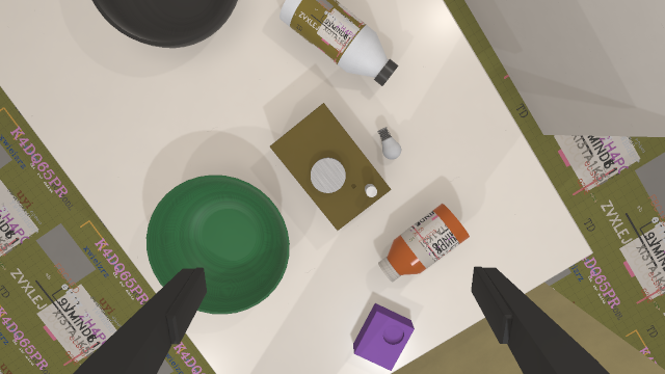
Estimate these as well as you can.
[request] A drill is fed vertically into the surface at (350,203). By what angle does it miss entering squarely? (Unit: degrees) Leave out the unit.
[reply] 0
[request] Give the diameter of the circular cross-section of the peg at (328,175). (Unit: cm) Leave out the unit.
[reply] 4.0
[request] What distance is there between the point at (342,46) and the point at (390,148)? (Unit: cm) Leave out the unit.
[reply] 13.2
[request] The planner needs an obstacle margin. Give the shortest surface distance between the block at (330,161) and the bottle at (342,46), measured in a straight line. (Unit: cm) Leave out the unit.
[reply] 4.5
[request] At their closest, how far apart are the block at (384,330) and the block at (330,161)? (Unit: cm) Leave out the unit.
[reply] 12.3
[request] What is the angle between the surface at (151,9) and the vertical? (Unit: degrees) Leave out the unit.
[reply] 59
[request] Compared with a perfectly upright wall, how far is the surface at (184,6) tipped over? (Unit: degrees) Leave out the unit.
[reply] 90
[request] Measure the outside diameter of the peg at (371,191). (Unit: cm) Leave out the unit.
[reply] 1.2
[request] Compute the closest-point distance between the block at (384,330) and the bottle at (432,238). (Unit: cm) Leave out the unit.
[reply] 4.5
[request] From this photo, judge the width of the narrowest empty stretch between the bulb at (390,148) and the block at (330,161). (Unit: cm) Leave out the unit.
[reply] 1.9
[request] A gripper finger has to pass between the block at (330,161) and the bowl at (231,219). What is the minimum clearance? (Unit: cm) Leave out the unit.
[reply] 3.7
